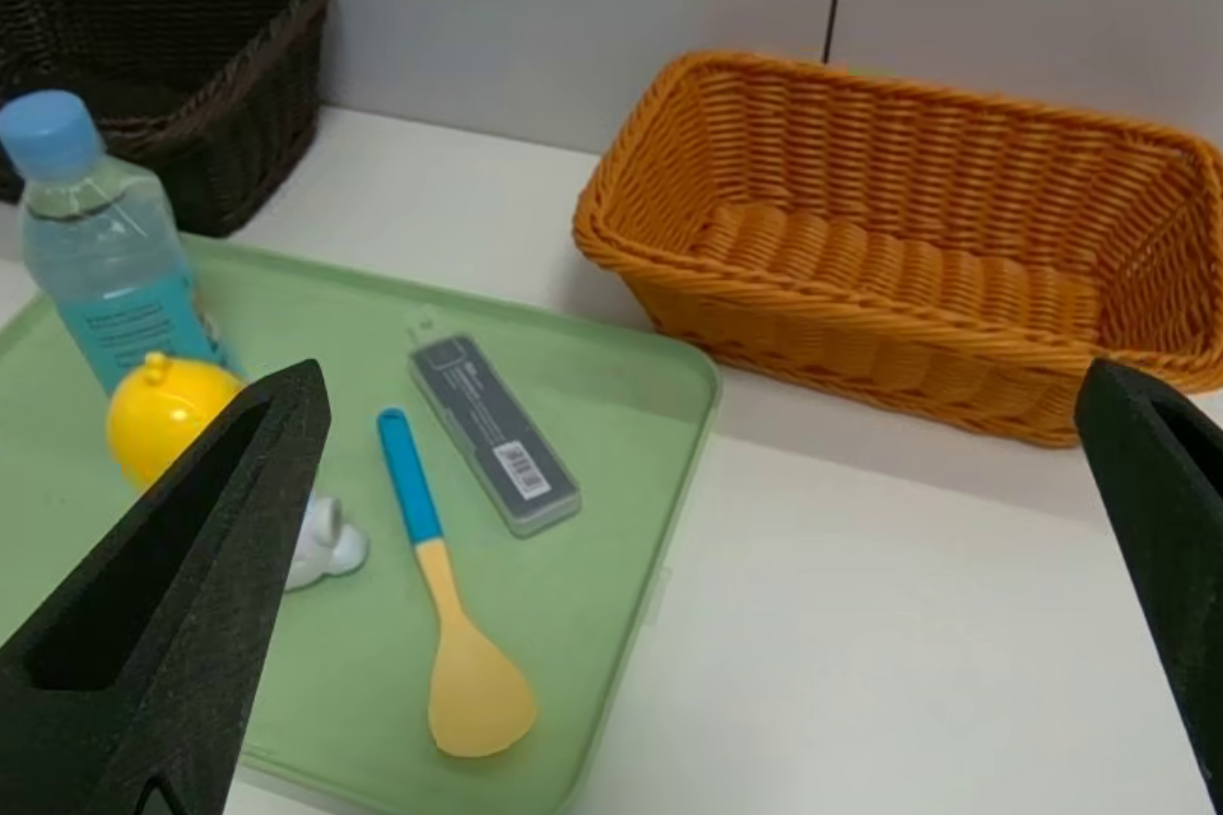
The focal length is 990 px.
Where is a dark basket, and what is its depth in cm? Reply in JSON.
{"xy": [164, 23], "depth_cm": 65.6}
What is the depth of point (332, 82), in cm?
67.8
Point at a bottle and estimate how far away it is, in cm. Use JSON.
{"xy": [103, 255], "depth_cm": 39.1}
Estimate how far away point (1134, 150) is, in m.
0.502
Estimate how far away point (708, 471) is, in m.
0.472
